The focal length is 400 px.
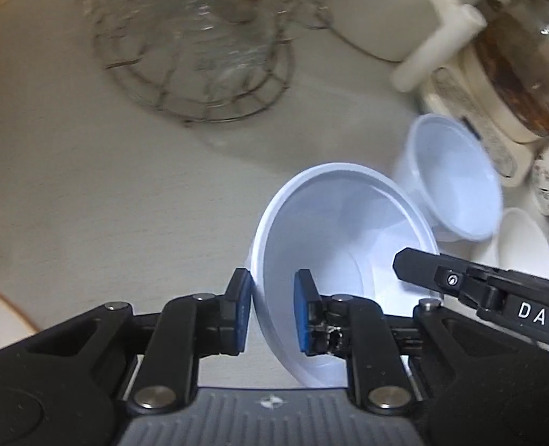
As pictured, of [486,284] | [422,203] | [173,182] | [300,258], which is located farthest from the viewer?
[422,203]

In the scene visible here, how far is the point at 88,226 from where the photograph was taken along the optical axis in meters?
0.23

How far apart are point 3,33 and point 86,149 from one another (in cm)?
13.2

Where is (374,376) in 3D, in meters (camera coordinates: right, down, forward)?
(0.019, 0.029, 0.069)

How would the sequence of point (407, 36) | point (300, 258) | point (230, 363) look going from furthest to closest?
point (407, 36) > point (230, 363) > point (300, 258)

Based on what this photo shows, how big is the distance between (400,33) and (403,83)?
0.05m

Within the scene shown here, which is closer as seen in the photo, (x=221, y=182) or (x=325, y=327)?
(x=325, y=327)

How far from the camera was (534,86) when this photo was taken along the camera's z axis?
339mm

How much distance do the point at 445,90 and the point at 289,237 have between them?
0.29 metres

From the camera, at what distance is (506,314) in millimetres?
145

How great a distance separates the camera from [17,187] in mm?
212

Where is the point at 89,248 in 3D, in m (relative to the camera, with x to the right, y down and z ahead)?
(-0.111, 0.017, 0.221)

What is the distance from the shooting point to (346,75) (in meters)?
0.36

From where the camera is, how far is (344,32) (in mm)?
373

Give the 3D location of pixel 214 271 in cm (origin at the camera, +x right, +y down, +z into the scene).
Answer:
(-3.8, 3.1, 25.0)

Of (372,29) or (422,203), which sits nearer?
(422,203)

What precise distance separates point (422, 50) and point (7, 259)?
0.36 meters

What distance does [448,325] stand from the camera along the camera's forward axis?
9.1 centimetres

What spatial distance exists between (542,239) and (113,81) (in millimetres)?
425

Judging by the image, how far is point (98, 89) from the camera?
25.5 cm

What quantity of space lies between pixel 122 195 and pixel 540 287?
0.23 meters

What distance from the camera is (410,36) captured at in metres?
0.35

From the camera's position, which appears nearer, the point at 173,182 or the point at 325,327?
the point at 325,327
